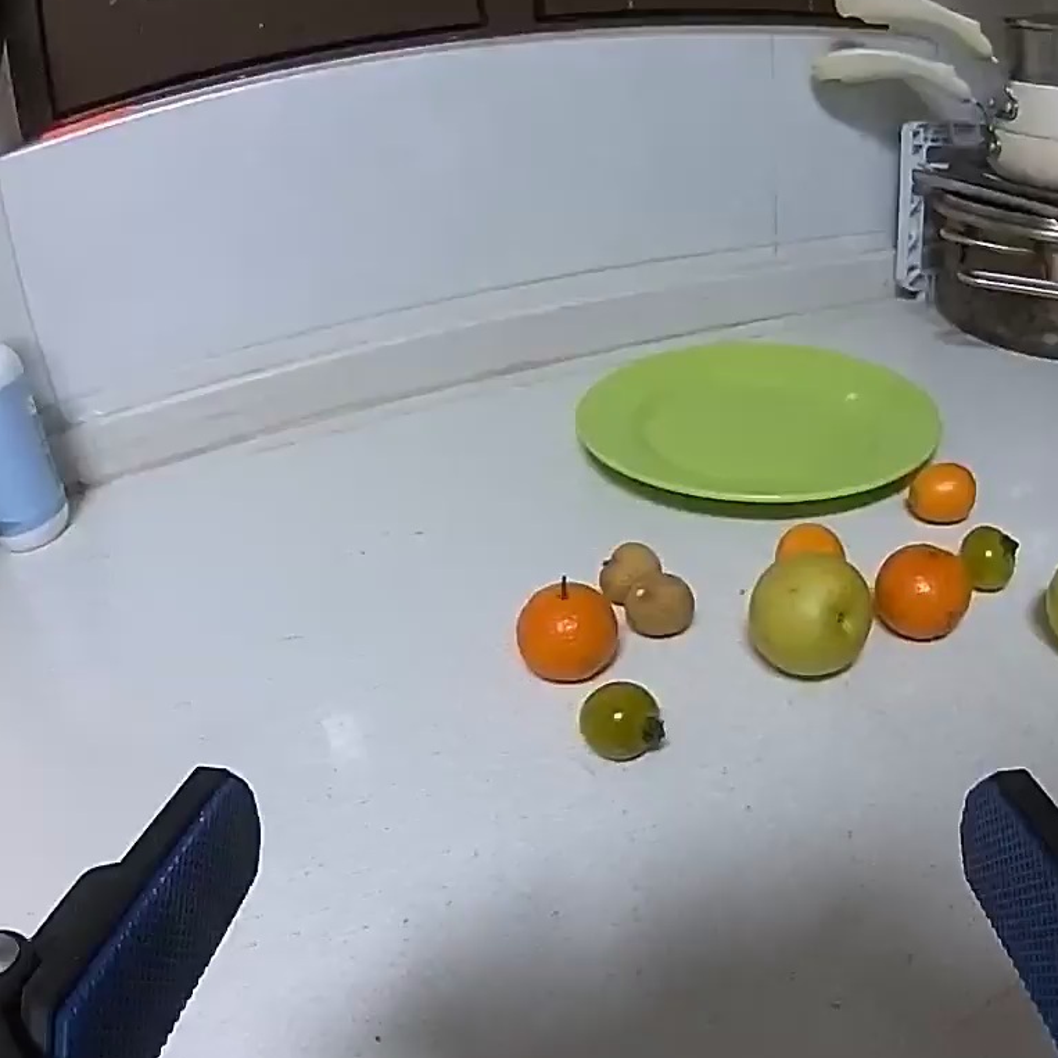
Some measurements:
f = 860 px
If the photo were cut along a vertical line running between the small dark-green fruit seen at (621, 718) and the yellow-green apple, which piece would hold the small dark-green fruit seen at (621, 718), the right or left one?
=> Left
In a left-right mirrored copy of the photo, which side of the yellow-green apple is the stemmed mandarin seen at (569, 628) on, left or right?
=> Right
